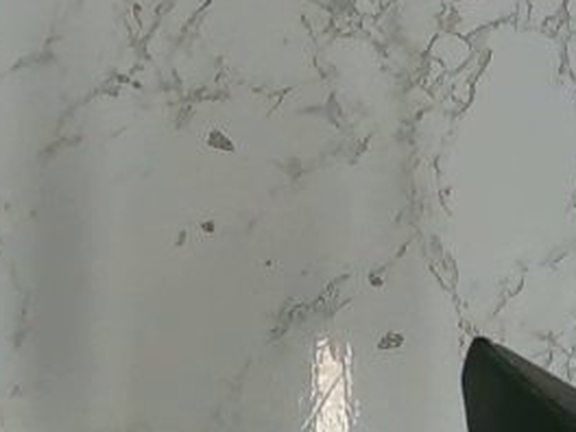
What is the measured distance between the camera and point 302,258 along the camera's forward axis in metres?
0.338

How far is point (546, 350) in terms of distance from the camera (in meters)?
0.360

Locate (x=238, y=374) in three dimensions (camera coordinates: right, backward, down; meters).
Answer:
(-0.019, -0.328, 0.061)

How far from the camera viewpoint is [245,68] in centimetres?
34.0

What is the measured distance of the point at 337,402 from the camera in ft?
1.103

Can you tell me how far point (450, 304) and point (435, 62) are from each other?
10.0cm

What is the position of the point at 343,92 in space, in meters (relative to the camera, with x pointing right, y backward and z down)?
(0.022, -0.349, -0.049)

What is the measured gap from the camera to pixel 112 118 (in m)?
0.325

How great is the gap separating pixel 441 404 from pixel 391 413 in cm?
2.2

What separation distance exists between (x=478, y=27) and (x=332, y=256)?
11.6 centimetres

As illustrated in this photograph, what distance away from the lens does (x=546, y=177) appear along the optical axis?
0.368 meters

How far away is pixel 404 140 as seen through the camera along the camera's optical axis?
1.160 ft

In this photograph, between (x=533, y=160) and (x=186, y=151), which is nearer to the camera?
(x=186, y=151)

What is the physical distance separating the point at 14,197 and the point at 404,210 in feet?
0.504

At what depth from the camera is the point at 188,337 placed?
324 mm

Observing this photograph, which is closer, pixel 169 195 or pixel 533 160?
pixel 169 195

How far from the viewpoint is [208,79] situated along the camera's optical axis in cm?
33.6

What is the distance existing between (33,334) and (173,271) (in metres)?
0.057

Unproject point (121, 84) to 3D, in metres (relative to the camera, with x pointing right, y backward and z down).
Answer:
(-0.065, -0.327, -0.050)

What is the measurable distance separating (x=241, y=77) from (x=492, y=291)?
13.5 cm
